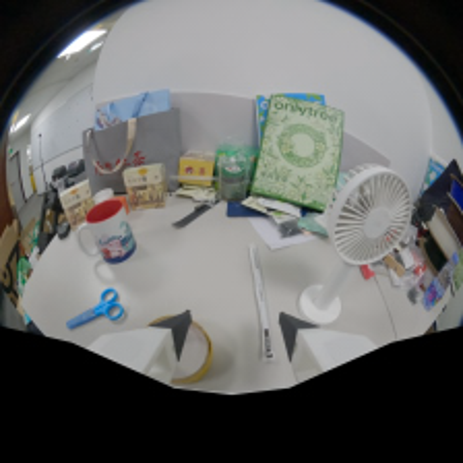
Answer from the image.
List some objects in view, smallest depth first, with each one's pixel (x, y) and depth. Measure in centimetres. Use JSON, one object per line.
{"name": "white desk fan", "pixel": [368, 215], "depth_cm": 12.7}
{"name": "yellow tape roll", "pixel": [207, 360], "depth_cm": 14.9}
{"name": "blue scissors", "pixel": [108, 296], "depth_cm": 22.5}
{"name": "white mug", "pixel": [108, 222], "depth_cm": 23.5}
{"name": "white pen", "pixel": [259, 286], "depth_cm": 25.7}
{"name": "gray paper bag", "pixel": [139, 141], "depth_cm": 36.6}
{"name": "white paper sheet", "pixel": [267, 230], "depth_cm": 37.8}
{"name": "yellow box", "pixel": [145, 187], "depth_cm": 38.9}
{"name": "green plastic container", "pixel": [232, 170], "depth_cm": 40.9}
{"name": "black knife", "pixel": [199, 209], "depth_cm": 42.6}
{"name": "yellow box", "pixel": [193, 164], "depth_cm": 44.4}

